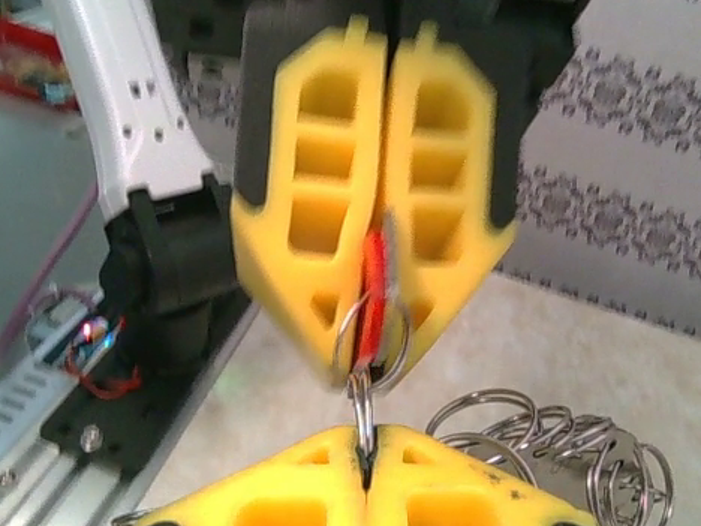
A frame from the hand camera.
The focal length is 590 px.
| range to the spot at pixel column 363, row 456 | 81 mm. |
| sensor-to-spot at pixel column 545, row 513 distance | 66 mm. |
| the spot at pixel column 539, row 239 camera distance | 673 mm. |
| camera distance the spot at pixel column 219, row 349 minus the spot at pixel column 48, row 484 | 109 mm. |
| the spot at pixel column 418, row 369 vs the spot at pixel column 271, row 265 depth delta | 399 mm. |
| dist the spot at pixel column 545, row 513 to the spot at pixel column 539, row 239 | 641 mm. |
